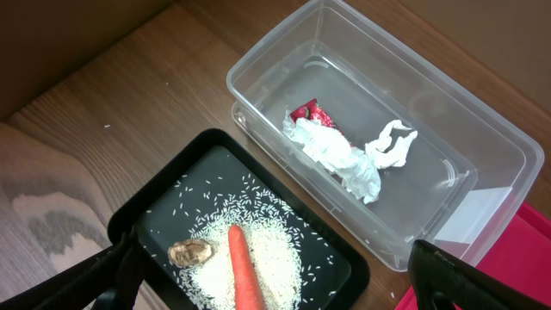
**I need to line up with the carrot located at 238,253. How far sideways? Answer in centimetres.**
4.5 cm left

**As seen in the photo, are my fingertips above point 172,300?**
Yes

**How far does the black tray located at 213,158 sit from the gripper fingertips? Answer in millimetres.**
Roughly 310 mm

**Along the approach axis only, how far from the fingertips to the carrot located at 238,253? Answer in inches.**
Roughly 7.0 in

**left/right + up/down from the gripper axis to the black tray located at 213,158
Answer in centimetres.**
8.8 cm left, then 10.4 cm down

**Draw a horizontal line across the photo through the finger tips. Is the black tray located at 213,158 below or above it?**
Above

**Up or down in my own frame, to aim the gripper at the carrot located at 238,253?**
Down

